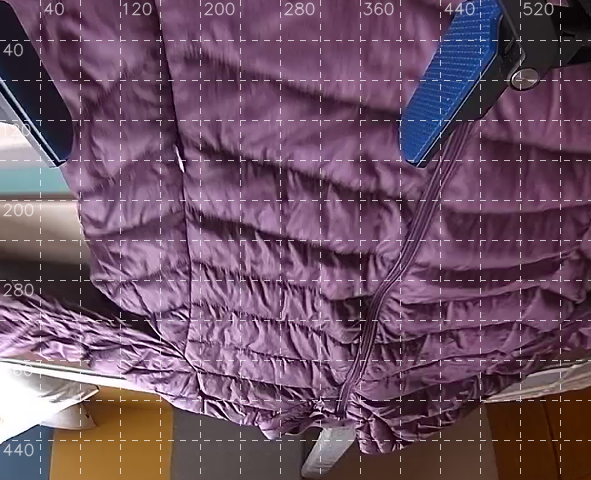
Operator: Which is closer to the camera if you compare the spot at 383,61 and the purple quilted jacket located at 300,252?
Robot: spot at 383,61
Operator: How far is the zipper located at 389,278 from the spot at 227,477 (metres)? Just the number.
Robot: 0.913
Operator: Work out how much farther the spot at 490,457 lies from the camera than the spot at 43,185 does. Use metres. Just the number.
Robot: 1.148
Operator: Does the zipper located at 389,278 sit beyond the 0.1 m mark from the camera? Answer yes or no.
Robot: yes
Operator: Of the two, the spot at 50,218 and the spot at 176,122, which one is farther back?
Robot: spot at 50,218
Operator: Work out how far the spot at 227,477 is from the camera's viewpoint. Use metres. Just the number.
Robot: 0.914
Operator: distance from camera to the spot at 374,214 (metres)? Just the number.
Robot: 0.223
